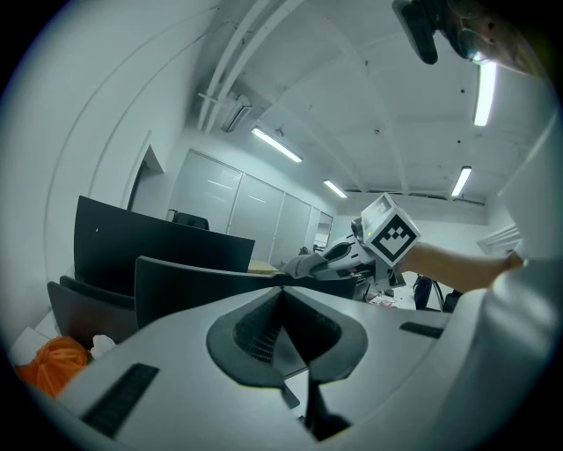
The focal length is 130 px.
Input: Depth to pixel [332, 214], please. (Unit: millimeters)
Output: Depth: 4962 millimeters.
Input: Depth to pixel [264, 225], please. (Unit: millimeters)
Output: Estimated at 3110 millimeters.
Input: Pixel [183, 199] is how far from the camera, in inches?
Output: Looks like 80.1 inches.
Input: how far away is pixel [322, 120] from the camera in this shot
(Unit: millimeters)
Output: It's roughly 2238 millimeters from the lens.
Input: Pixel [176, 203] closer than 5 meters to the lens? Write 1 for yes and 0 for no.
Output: 1
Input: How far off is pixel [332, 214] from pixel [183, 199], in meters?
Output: My estimate is 4.771 meters.
